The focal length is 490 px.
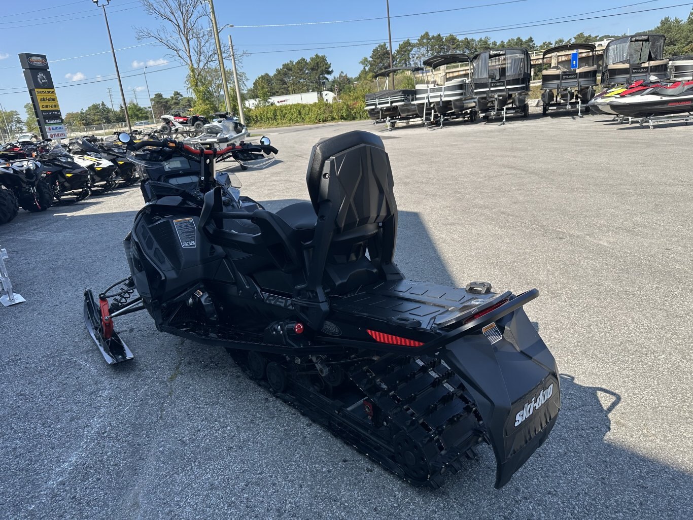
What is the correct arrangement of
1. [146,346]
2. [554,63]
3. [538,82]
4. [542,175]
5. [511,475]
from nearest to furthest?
[511,475], [146,346], [542,175], [554,63], [538,82]

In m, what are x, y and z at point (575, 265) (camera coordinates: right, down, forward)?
(2.26, 0.06, 4.79)

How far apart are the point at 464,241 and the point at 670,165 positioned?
5580 millimetres

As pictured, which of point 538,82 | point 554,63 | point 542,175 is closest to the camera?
point 542,175

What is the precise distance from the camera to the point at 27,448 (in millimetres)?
2764

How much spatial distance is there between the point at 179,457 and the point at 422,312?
1.53 metres

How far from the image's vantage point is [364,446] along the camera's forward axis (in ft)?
8.10

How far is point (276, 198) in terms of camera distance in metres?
9.09

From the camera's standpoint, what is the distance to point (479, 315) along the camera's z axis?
2010mm

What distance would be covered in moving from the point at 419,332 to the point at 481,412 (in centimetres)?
39

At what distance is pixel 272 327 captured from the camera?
2750 mm

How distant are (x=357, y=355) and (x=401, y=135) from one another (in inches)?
682

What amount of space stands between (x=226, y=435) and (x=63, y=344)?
2.11 metres

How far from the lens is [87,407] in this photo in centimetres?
312

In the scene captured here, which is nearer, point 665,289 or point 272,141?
point 665,289

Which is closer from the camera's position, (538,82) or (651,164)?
(651,164)

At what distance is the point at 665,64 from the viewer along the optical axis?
1789cm

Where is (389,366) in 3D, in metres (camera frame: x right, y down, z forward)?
(0.22, 0.54, 2.47)

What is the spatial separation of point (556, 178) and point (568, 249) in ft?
12.7

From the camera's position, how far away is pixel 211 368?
136 inches

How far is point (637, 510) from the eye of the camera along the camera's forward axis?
2.04 metres

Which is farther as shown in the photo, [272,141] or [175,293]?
[272,141]

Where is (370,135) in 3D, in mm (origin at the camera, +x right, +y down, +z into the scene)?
(119, -628, 2441)
